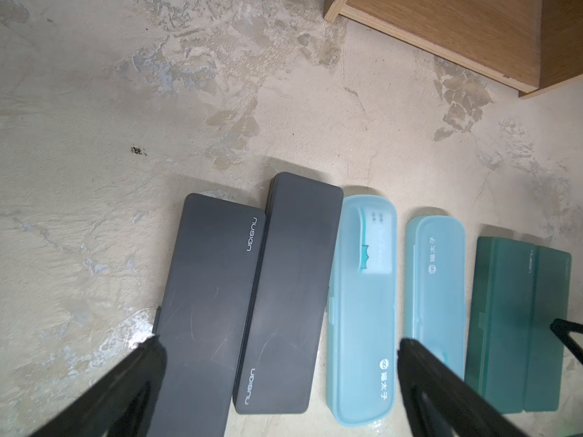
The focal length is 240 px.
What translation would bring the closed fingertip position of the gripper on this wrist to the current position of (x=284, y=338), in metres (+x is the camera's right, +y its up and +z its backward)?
(-0.004, -0.050, -0.120)

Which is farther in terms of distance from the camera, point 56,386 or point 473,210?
point 473,210

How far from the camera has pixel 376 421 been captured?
0.918 ft

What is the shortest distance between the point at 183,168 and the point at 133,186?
1.65 inches

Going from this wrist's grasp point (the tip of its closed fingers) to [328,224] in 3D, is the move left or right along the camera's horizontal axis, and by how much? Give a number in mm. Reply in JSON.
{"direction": "right", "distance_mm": 37}

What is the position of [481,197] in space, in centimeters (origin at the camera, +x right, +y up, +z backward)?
(25.2, 2.7, -33.2)

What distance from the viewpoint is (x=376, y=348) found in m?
0.26

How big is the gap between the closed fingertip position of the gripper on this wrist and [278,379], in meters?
0.14

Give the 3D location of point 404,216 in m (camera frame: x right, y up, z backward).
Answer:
(0.132, 0.002, -0.291)

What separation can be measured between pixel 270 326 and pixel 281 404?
0.07 meters

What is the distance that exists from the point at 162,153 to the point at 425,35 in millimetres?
302

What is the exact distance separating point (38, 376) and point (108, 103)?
205 millimetres

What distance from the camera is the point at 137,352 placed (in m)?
0.08

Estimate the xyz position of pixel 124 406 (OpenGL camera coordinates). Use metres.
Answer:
(-0.048, -0.051, -0.070)

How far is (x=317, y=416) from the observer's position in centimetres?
25.6

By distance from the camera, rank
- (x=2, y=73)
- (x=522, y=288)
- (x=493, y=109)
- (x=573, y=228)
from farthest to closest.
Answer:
(x=573, y=228) > (x=493, y=109) > (x=522, y=288) > (x=2, y=73)

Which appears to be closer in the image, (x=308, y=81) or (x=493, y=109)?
(x=308, y=81)

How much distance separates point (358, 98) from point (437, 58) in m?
0.13

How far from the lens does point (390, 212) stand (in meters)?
0.26

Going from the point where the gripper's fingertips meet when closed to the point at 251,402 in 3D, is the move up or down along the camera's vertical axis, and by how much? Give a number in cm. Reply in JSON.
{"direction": "down", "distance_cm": 9.6}

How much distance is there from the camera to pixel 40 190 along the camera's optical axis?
7.10 inches

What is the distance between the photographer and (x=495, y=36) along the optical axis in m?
0.31

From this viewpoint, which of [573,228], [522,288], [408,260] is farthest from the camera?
[573,228]

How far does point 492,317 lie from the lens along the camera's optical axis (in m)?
0.30

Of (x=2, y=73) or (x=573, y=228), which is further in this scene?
(x=573, y=228)

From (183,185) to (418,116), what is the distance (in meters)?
0.28

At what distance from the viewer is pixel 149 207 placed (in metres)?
0.20
